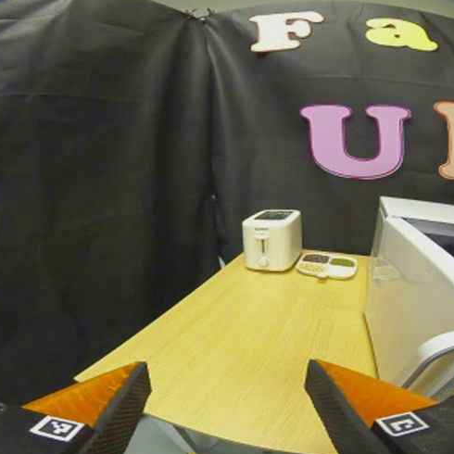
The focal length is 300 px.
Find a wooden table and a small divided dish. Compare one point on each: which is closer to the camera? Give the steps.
Wooden table: at (243, 354), depth: about 45.4 cm
Small divided dish: at (326, 267), depth: about 77.0 cm
Compare the depths: 45.4 < 77.0
Answer: wooden table
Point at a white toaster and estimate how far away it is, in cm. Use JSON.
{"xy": [271, 239], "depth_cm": 72.8}
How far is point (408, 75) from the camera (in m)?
0.528
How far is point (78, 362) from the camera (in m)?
0.677
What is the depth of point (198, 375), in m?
0.407
